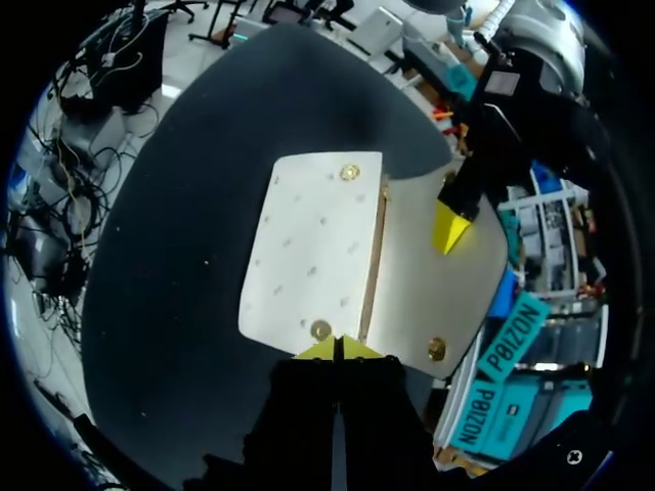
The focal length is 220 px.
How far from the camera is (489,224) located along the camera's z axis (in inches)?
5.10

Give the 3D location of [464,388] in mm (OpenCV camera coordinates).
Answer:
(518, 555, 663)

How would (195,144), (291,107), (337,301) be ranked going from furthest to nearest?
(291,107)
(195,144)
(337,301)

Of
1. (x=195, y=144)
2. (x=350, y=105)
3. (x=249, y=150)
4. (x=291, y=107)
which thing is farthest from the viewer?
(x=350, y=105)

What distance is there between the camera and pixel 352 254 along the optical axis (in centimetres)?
18.5

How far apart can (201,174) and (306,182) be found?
134 mm

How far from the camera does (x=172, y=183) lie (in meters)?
0.190

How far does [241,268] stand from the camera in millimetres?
236

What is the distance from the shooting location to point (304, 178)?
22.6 centimetres

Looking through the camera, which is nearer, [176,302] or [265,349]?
[176,302]

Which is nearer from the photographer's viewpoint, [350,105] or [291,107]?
[291,107]

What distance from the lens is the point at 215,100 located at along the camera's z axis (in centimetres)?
21.8

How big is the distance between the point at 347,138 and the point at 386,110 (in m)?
0.192

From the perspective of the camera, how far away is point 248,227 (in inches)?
9.64

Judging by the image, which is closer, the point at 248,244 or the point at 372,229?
the point at 372,229

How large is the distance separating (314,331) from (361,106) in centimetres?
44.4

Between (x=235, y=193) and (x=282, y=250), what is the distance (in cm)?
10.2

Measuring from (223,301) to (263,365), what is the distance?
3.76 inches

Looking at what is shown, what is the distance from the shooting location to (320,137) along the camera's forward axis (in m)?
0.318

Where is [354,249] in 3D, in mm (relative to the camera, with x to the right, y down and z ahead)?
(13, -5, 186)

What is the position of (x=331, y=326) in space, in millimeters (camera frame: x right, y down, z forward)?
(-7, 61, 175)

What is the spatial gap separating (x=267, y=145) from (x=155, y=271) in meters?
0.219

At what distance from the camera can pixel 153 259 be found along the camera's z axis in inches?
6.83
